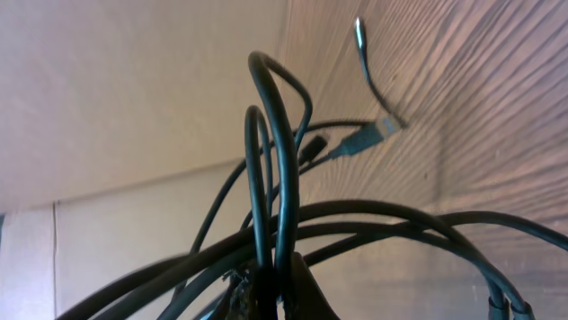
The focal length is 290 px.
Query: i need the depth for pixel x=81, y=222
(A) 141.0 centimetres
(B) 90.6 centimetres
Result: B
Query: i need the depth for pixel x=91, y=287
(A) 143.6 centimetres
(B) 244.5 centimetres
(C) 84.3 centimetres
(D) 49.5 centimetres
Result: C
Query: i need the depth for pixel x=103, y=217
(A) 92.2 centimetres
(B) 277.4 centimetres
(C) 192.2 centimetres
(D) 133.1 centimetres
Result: A
